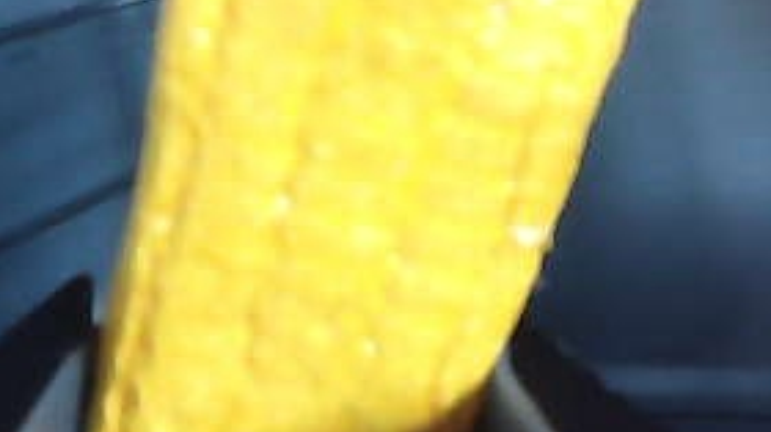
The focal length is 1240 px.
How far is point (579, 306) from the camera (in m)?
0.326
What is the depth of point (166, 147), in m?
0.100
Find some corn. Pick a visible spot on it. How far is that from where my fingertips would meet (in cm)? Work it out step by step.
Where the fingertips would meet: pixel (285, 365), depth ≈ 12.3 cm
Corn: pixel (395, 100), depth ≈ 9.6 cm
Ahead = object depth − fingertip depth = 9.6 − 12.3 = -2.7 cm
Right of the fingertips ≈ 0.8 cm
Down from the fingertips ≈ -2.7 cm
Distance = √(ahead² + right² + down²) = √((-2.7)² + 0.8² + (-2.7)²) = 3.9 cm
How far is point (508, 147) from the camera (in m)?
0.098
